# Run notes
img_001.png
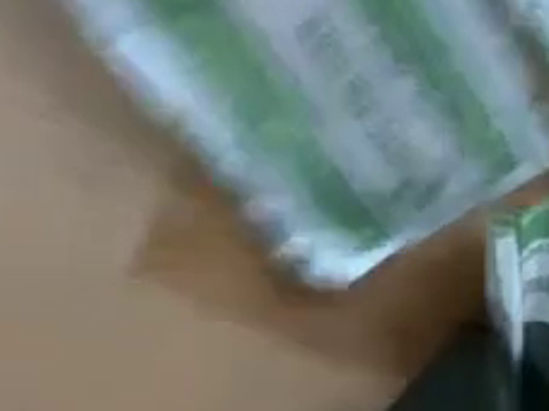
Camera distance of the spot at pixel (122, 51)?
~99 mm
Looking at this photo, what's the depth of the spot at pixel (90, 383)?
~115 mm
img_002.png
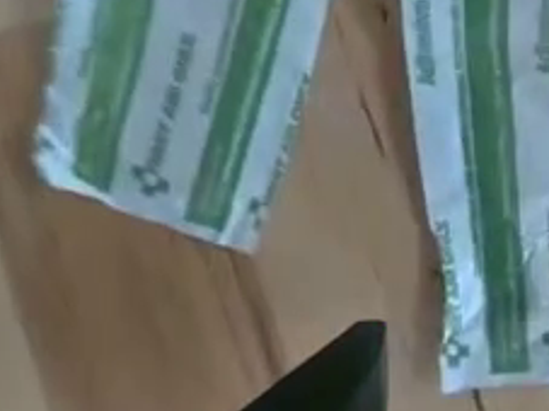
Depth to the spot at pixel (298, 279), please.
~137 mm
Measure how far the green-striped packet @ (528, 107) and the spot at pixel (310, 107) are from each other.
~36 mm
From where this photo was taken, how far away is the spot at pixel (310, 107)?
~131 mm
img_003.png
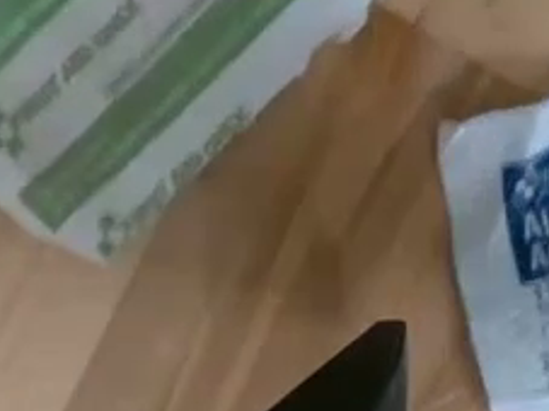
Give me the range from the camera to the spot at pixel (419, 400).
~117 mm
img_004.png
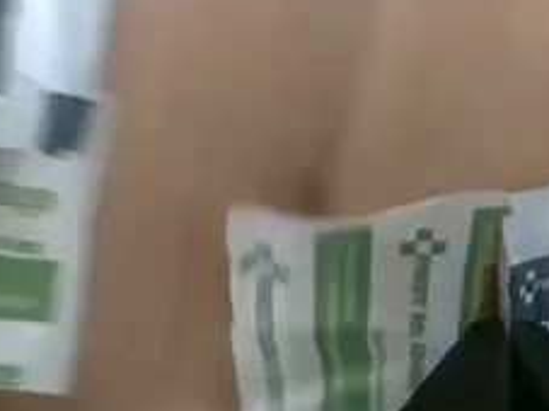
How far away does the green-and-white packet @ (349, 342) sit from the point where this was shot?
~103 mm
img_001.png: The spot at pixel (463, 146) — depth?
~99 mm
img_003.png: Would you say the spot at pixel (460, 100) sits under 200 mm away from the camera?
yes
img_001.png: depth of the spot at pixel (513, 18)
~94 mm
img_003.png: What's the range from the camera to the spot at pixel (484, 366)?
~112 mm
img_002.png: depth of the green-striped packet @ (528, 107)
~126 mm
